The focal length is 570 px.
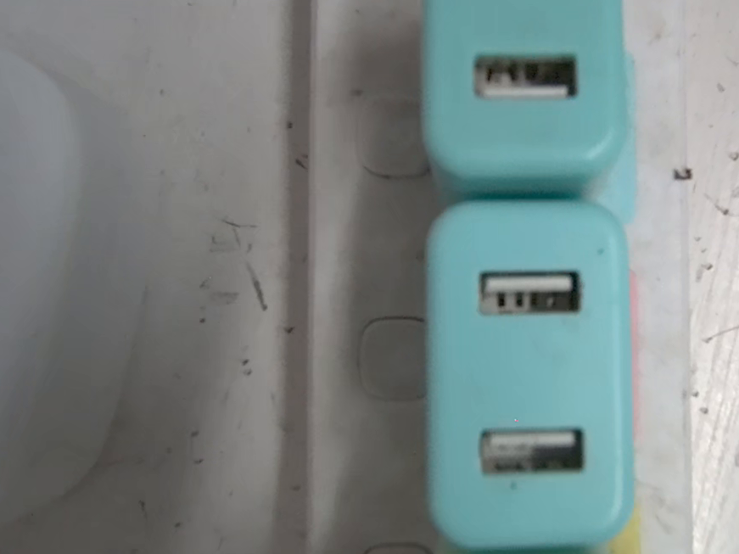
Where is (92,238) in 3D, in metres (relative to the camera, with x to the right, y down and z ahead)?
(-0.054, -0.007, 0.140)

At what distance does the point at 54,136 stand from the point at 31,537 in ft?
0.302

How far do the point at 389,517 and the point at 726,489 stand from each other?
0.085m

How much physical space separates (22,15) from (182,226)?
64mm

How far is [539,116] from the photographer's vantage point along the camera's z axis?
0.220 ft

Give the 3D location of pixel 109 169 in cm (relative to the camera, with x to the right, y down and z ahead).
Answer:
(-5.2, -2.1, 14.3)

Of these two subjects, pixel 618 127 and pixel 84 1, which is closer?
pixel 618 127

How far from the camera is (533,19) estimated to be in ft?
0.223

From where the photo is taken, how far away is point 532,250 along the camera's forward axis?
0.068 metres

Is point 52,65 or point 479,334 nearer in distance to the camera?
point 479,334

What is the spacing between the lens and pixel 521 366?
0.221 ft

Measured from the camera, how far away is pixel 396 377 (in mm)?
116

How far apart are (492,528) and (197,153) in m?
0.123

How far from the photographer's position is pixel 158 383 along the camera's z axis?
0.524 ft

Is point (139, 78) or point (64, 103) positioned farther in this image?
point (139, 78)

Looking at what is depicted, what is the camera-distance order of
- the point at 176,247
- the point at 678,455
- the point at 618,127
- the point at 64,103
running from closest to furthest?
the point at 618,127
the point at 678,455
the point at 64,103
the point at 176,247

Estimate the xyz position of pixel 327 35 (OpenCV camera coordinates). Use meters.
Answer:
(-0.007, -0.046, 0.123)

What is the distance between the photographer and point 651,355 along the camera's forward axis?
102mm

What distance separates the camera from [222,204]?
6.24 inches

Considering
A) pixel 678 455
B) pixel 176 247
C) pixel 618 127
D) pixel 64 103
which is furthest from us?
pixel 176 247

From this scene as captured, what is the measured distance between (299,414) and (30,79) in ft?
0.281

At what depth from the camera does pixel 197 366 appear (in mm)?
158

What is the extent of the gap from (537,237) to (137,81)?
130mm
